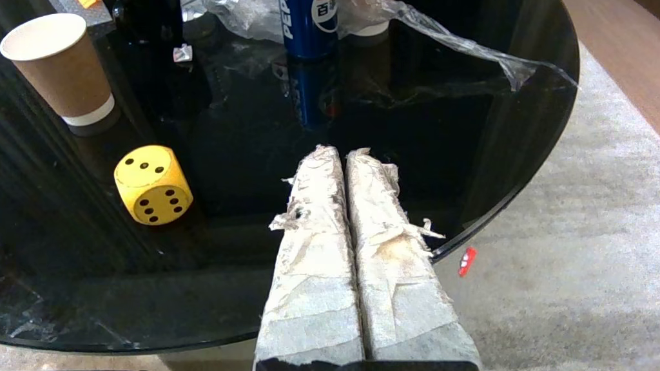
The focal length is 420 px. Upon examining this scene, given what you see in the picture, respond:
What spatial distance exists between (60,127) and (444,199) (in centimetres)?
41.1

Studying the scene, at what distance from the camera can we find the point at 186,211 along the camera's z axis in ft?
1.198

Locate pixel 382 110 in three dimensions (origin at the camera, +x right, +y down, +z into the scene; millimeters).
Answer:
(53, -78, 437)

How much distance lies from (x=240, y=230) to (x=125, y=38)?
12.55 inches

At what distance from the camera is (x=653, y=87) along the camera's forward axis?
3.620 feet

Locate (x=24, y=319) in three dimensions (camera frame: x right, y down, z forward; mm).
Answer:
(-235, 103, 302)

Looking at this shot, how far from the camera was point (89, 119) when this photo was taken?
441 millimetres

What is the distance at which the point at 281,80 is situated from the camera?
1.561 ft

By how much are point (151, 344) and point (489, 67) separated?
0.429 m

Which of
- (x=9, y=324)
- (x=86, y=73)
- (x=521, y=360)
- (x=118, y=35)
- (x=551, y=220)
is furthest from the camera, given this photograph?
(x=551, y=220)

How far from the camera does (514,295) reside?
732 mm

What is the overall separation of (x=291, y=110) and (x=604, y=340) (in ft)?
2.056

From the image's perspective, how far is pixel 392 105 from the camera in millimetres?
442

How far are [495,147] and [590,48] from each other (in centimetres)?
106.0

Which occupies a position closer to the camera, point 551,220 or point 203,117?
point 203,117

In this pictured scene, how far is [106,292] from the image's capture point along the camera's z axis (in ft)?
1.039

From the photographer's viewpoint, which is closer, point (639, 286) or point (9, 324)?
point (9, 324)

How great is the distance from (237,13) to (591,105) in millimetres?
907

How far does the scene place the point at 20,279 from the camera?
325 millimetres

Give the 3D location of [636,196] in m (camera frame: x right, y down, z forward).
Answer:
(0.617, 0.023, 0.867)

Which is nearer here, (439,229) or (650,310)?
(439,229)

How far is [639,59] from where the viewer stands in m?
1.171

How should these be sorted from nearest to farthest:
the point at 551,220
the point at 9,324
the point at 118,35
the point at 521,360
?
the point at 9,324 → the point at 118,35 → the point at 521,360 → the point at 551,220
